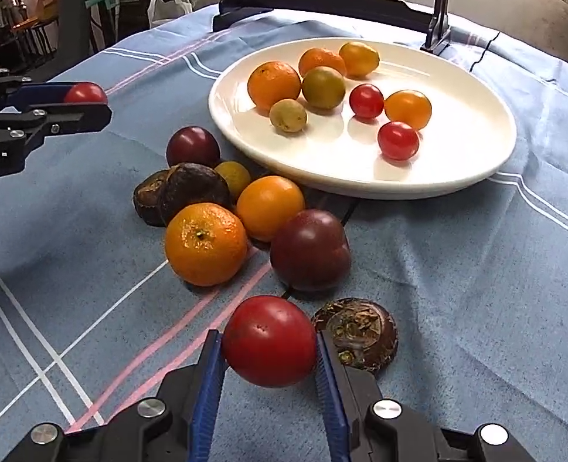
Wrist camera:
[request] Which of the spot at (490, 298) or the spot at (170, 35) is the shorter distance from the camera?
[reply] The spot at (490, 298).
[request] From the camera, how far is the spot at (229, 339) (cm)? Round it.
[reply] ~11 centimetres.
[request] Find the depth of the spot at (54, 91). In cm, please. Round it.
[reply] ~18 centimetres.
